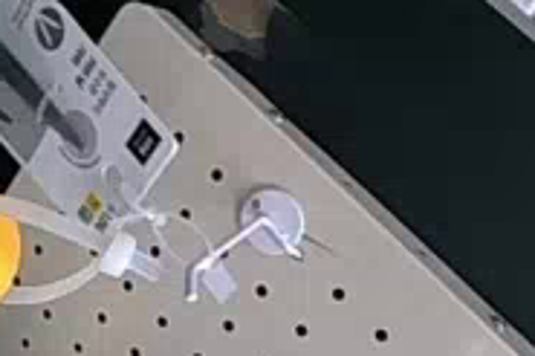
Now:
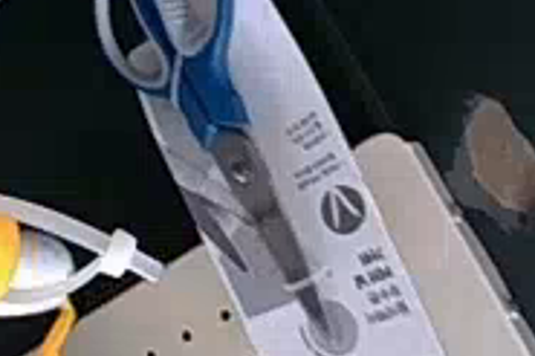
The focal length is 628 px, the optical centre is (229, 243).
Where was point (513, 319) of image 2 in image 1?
[277, 123]
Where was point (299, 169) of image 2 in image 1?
[13, 12]
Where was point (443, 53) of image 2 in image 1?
out of view
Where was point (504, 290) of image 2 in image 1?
[270, 106]
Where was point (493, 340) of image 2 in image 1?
[261, 141]
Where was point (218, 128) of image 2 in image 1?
out of view
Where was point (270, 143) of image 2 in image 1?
out of view
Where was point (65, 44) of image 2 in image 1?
out of view
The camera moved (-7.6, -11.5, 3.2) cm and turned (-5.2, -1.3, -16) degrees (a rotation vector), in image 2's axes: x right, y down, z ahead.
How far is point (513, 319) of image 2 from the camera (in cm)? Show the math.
Match in image 1: (277, 123)
Lens distortion: small
Without the rotation = (277, 123) rotated by (5.2, 1.3, 16) degrees = (332, 84)
Parallax in y = 84 - 319 = -235 px
Pixels from centre = 84 - 243 = -159 px
Depth = (focal length * move down - pixels from centre * move ahead) / parallax = (628 * (-11.5) - (-159) * 3.2) / (-235) = (-7222 - (-508.8)) / (-235) = -6713.2 / (-235) = 28.6 cm
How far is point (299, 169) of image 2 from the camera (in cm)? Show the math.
Match in image 1: (13, 12)
Lens distortion: small
Without the rotation = (13, 12) rotated by (5.2, 1.3, 16) degrees = (102, -104)
Parallax in y = -104 - 169 = -273 px
Pixels from centre = -104 - 243 = -347 px
Depth = (focal length * move down - pixels from centre * move ahead) / parallax = (628 * (-11.5) - (-347) * 3.2) / (-273) = (-7222 - (-1110.4)) / (-273) = -6111.6 / (-273) = 22.4 cm
